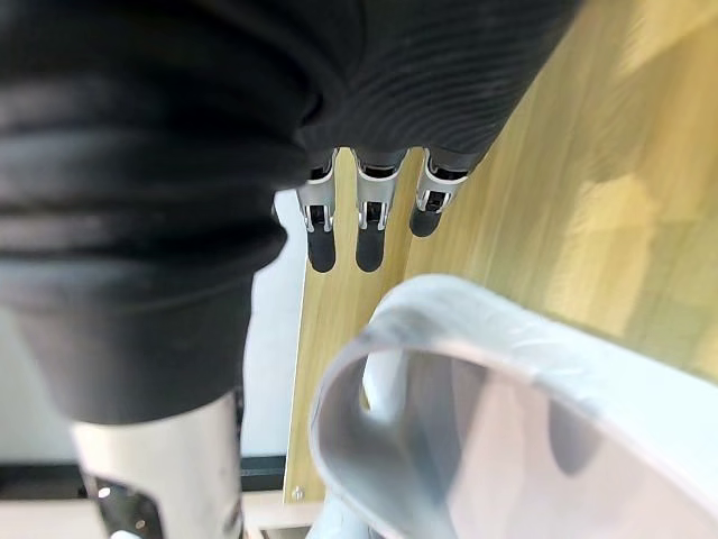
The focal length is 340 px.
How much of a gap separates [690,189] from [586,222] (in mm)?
29

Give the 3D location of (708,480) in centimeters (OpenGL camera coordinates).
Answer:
(7.3, -4.0, -6.6)

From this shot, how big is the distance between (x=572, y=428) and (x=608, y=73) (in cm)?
10.9

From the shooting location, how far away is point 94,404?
49 millimetres

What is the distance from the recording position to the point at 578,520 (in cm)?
10.5

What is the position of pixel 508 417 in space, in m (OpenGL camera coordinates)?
(0.063, -0.053, -0.134)

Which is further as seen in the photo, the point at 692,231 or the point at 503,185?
the point at 503,185

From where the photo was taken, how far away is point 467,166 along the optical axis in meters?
0.104

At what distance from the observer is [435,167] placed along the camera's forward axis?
0.107 m

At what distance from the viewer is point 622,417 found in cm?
8.2

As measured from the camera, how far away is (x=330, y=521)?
0.625ft

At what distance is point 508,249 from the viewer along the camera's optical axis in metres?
0.143

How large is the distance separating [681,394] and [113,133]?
123 mm

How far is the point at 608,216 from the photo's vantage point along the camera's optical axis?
97 mm

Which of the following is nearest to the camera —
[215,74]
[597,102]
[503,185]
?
[215,74]

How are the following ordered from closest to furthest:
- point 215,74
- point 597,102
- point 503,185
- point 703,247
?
point 215,74 → point 703,247 → point 597,102 → point 503,185

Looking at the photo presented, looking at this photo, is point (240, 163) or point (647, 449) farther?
point (647, 449)

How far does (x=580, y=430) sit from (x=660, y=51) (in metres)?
0.108

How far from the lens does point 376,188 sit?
0.125 meters

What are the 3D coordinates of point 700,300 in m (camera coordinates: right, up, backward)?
(0.078, -0.004, -0.074)

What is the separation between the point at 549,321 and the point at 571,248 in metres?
0.026

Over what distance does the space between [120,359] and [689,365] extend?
117 mm
